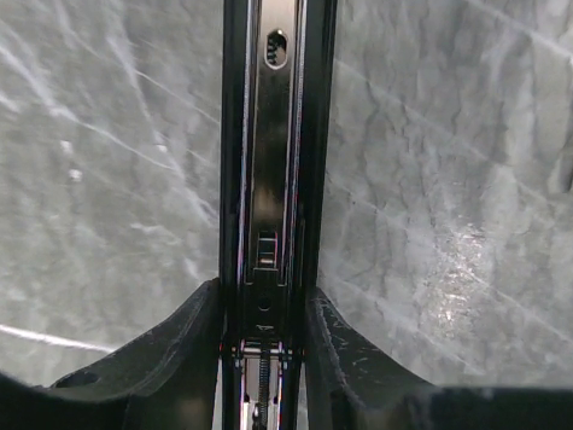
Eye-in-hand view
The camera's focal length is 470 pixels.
Given 58 mm, is the stapler located at (273,129) nearer the camera than that? Return a boolean. Answer: False
Estimate depth: pixel (185,428). Answer: 88 mm.
Which is at a greater distance from the camera, pixel (50,137) or pixel (270,109)? Answer: Pixel (50,137).
Is distance camera to pixel (410,331) smaller than 130 mm? Return a boolean. Answer: False
What depth does the camera see pixel (171,387) at? Answer: 78 mm.
Depth estimate for pixel (238,131), please. Answer: 140 mm.
